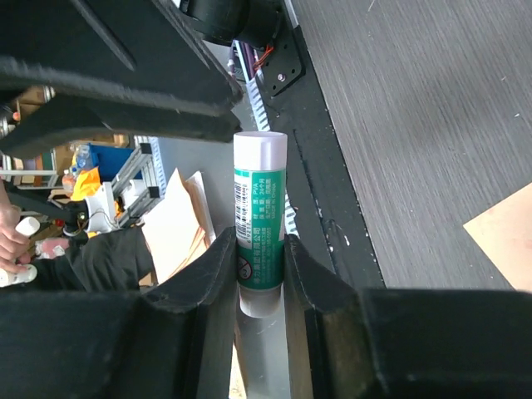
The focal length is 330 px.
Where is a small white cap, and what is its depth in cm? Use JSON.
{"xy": [259, 303], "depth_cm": 12.8}
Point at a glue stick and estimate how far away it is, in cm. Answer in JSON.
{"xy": [259, 150], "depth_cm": 11.0}
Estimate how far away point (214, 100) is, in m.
0.12
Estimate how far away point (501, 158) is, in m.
0.28
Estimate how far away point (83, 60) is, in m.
0.11
